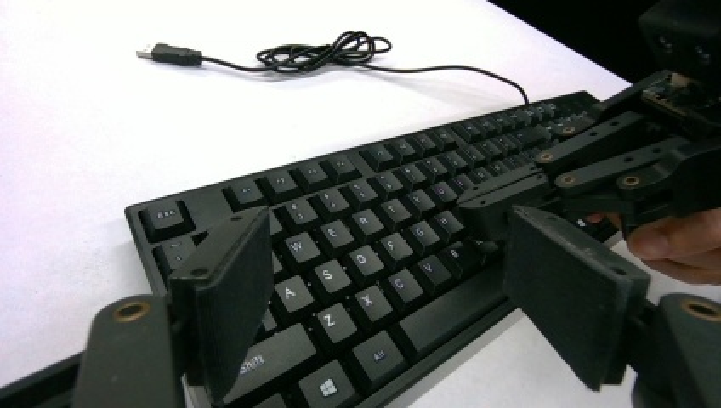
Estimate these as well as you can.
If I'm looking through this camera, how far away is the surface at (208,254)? Close to 7.4cm.
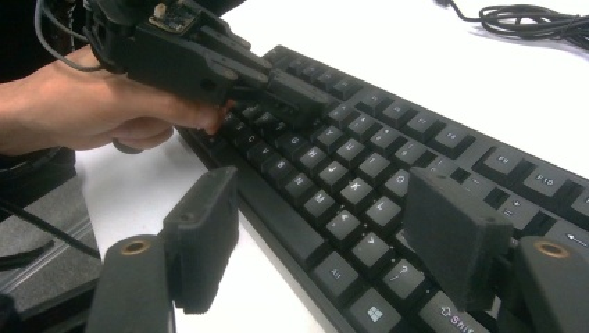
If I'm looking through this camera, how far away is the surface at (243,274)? Close to 17.5cm.
